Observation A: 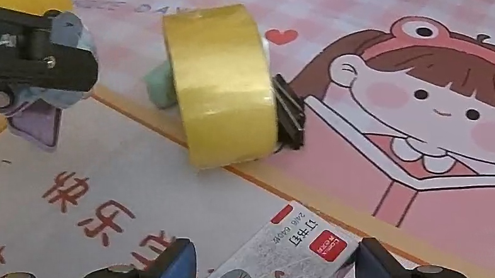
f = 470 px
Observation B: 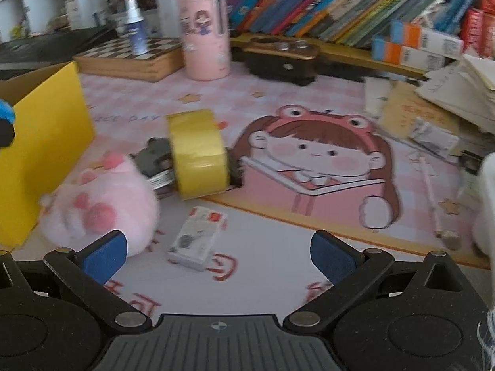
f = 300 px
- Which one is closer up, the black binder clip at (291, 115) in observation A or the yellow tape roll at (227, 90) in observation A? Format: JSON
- {"result": "yellow tape roll"}
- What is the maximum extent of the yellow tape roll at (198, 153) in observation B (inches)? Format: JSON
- {"result_in": 3.1}
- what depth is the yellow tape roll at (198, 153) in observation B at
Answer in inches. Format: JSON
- {"result_in": 9.8}
